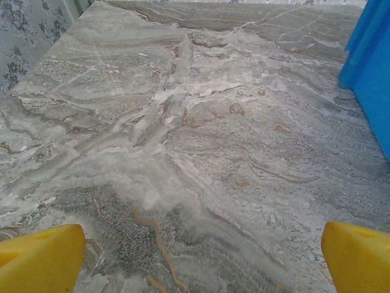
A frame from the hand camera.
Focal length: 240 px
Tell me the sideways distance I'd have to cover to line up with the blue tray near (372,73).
14 centimeters right
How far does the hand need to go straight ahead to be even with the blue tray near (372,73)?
13 centimeters
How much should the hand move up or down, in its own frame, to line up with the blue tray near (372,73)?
4 centimeters up
